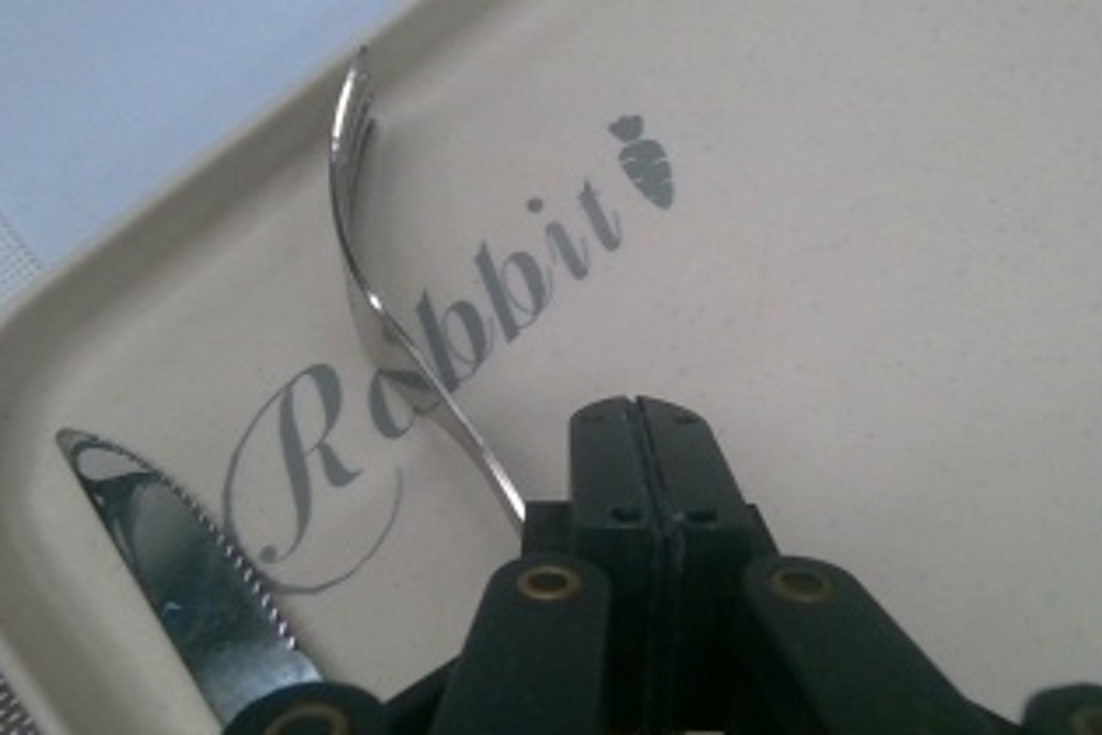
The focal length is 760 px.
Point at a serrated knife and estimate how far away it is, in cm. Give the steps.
Position in the image: (187, 582)
Edge pixels: (140, 586), (221, 537)
Span in pixels = sqrt((221 - 140)**2 + (586 - 537)**2) = 95 px
Actual span ~ 1.4 cm
Depth = focal length * actual span / span in pixels = 760 * 1.4 / 95 = 11.2 cm
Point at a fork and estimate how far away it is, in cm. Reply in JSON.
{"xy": [348, 190], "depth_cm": 13.6}
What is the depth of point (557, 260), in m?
0.13
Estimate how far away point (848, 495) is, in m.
0.12
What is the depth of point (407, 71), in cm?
14.1
